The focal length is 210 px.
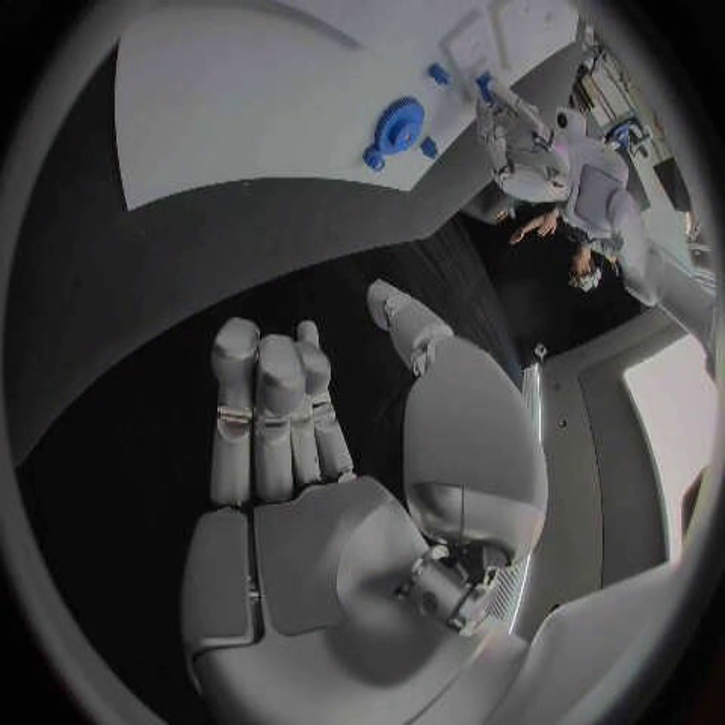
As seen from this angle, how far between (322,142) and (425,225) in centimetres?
53.4

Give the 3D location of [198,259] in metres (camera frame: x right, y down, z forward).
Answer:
(-0.167, -0.087, 0.165)

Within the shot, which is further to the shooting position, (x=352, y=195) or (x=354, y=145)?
(x=352, y=195)

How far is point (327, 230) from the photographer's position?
29.6 centimetres

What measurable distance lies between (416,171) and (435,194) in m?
0.17

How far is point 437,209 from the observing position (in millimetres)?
496

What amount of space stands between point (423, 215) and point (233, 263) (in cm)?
47.9

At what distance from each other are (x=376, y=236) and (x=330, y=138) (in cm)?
31.6

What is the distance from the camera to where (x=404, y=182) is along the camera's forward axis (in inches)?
11.12

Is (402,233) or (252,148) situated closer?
(252,148)

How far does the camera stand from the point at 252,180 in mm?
138

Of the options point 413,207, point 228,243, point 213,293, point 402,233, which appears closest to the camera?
point 228,243

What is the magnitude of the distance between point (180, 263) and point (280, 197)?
118mm

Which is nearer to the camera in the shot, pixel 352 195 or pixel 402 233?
pixel 352 195

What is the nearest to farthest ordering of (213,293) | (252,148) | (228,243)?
(252,148) < (228,243) < (213,293)

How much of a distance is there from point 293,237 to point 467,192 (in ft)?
1.83

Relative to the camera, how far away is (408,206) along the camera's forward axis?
1.261 feet

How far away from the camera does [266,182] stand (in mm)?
149

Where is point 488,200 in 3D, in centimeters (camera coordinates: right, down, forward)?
(87.1, -85.5, 101.7)

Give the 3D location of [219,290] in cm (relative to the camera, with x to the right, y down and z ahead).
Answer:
(-19.1, -7.9, 23.9)

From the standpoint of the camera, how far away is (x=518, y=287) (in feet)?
7.36

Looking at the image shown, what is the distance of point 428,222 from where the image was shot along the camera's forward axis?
55.7cm

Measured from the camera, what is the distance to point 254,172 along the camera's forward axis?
131 millimetres
